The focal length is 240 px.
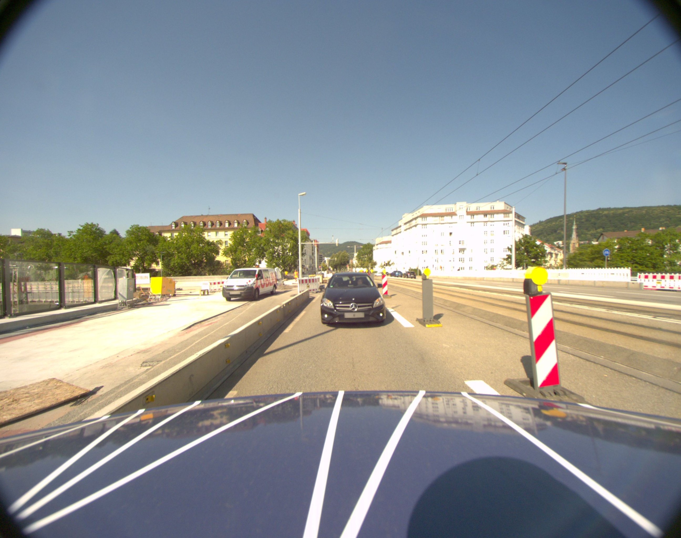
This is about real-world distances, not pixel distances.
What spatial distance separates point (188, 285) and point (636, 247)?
87.9 metres

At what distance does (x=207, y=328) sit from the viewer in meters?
7.73

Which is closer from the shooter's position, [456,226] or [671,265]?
[671,265]

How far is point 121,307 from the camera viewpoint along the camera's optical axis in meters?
11.1

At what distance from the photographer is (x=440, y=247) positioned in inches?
3116

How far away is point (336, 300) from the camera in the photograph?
244 inches

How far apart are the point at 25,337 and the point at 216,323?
4764 millimetres

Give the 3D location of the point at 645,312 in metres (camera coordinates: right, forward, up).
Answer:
(9.32, 7.35, -1.25)

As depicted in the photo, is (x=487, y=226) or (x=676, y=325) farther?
(x=487, y=226)

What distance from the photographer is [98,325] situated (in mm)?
8165

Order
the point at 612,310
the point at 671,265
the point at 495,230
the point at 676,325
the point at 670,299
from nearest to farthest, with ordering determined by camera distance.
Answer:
the point at 676,325, the point at 612,310, the point at 670,299, the point at 671,265, the point at 495,230

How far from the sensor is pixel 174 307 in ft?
41.1

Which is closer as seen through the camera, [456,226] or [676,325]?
[676,325]

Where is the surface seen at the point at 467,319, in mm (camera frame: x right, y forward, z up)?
(3814, 7289, -1457)

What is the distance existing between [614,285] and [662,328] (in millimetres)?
17329

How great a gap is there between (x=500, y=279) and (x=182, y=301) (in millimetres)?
33803

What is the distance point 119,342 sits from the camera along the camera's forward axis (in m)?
6.26

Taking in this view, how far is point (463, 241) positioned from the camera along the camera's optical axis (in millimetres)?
78011

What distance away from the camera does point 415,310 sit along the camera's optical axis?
9182 mm

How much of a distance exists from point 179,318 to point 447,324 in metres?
9.77

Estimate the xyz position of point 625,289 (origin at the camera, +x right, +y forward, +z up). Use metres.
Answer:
(19.58, 16.53, -1.27)

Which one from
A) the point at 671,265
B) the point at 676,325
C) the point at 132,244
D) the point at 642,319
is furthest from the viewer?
the point at 132,244

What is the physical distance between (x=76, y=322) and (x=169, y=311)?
2984mm
